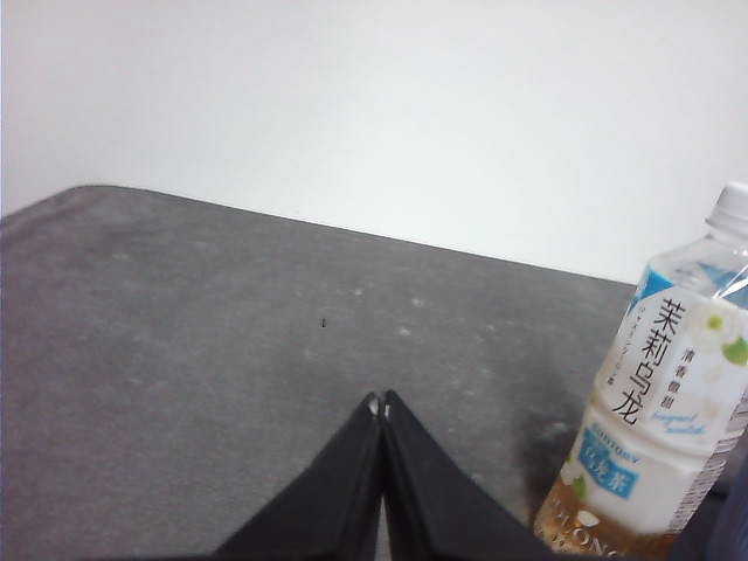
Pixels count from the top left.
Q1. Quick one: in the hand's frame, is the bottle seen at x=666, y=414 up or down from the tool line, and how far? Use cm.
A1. down 6.3

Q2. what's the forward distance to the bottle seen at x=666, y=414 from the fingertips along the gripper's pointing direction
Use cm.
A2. 9.0

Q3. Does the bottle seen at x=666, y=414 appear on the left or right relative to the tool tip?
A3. right

